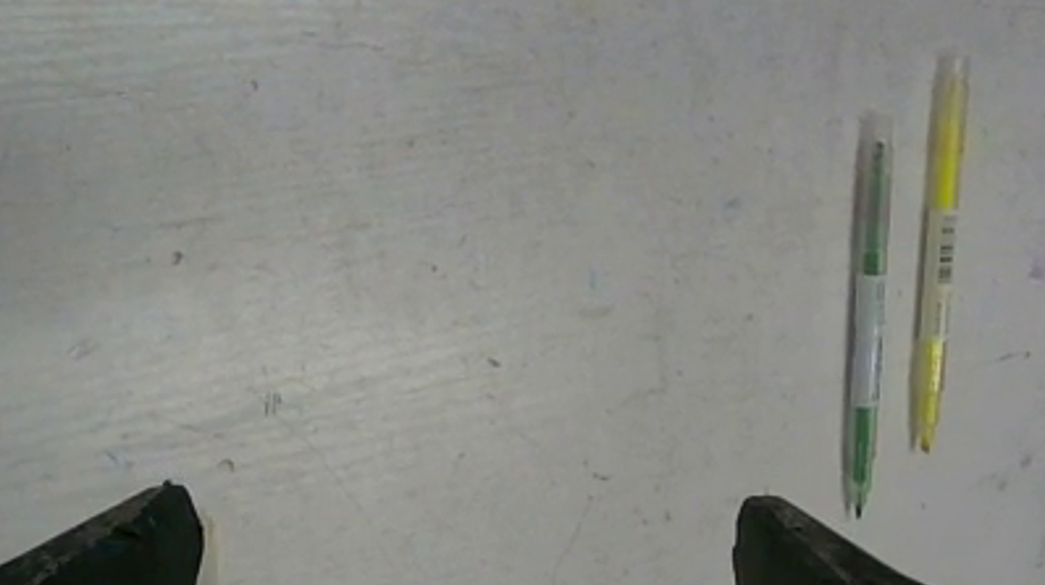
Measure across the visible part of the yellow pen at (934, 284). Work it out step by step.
Real span ≈ 14.3 cm
Edge pixels: (921, 447), (953, 57)
Apparent span = √((953 − 921)² + (447 − 57)²) = 391 px
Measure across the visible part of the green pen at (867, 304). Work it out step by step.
Real span ≈ 14.6 cm
Edge pixels: (858, 515), (877, 114)
Apparent span = √((877 − 858)² + (515 − 114)²) = 401 px
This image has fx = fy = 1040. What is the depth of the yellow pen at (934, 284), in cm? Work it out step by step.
Distance = focal length × real span / apparent span = 1040 × 14.3 / 391 = 38.0 cm
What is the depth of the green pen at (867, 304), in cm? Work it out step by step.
Distance = focal length × real span / apparent span = 1040 × 14.6 / 401 = 37.9 cm
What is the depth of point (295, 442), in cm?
27.8
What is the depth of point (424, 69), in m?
0.270
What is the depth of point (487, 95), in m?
0.280
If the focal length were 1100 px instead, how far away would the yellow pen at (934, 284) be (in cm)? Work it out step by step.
Distance = focal length × real span / apparent span = 1100 × 14.3 / 391 = 40.2 cm
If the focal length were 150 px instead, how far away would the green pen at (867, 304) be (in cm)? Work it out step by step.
Distance = focal length × real span / apparent span = 150 × 14.6 / 401 = 5.5 cm
